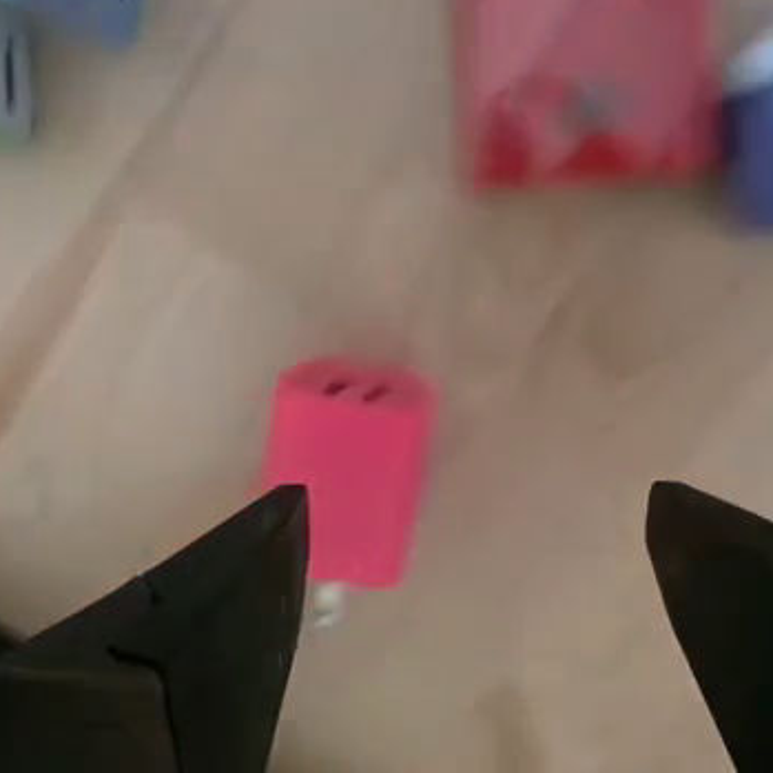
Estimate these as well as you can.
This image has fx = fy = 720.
Which way does the red block at <588, 63> slide in the picture if it's pulled away from the red blocky plug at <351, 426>, left or right? -> Right
Should a centred tool travel away from or towards the left side of the frame to grab the red block at <588, 63>? -> Away from
Trimming the picture strip by strip from its top, does the red blocky plug survive longer than the red block at <588, 63>? -> Yes
Scanning this photo from top to bottom, which do you reach first, the red blocky plug or the red block at <588, 63>? -> The red block
